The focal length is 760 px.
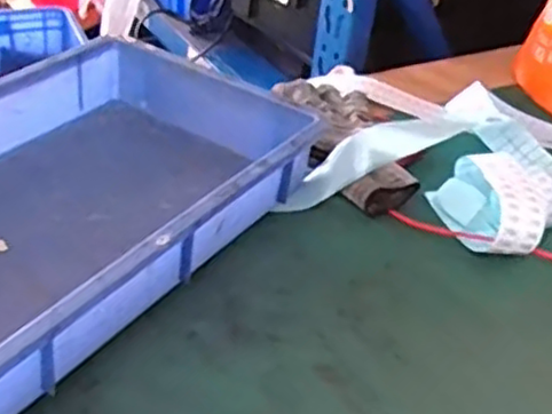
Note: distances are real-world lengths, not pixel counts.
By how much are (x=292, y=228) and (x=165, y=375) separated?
0.661ft

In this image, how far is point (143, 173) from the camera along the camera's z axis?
0.730m

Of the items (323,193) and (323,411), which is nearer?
(323,411)

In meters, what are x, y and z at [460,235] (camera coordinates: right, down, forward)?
(0.167, 0.025, 0.709)

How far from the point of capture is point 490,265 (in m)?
0.694

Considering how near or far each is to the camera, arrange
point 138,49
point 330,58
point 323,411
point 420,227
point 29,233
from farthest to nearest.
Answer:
point 330,58, point 138,49, point 420,227, point 29,233, point 323,411

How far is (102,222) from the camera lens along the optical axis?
680 mm

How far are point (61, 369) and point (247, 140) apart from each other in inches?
13.27

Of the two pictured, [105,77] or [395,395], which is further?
[105,77]

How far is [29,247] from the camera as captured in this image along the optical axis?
638 millimetres

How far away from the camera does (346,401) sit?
1.814 ft

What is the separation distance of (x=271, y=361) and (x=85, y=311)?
0.503 feet

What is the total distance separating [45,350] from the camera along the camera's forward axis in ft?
1.545

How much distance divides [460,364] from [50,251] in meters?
0.343

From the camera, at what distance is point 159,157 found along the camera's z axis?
74.9cm

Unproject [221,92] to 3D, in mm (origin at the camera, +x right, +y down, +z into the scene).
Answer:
(-56, -117, 766)

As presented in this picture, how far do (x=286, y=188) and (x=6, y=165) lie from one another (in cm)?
27.3

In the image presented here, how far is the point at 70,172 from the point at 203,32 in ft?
2.391

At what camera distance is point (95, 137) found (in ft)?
2.559

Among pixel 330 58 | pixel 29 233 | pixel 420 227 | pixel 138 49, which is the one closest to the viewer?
pixel 29 233

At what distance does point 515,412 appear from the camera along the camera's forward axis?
56.0 centimetres

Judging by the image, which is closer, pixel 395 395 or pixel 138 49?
pixel 395 395

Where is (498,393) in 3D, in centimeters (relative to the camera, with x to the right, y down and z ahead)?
(16.0, 13.4, 57.2)
